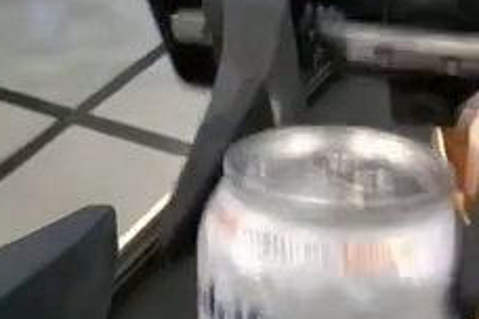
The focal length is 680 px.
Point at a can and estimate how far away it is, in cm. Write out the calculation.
Pixel: (328, 225)
Opposite edges: (200, 310), (452, 310)
Span in pixels = 452 - 200 = 252 px
Real span ≈ 5.1 cm
Depth = focal length · real span / span in pixels = 680 · 5.1 / 252 = 13.8 cm
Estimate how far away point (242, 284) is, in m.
0.13
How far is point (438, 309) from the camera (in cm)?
13.5
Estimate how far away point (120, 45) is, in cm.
276.6
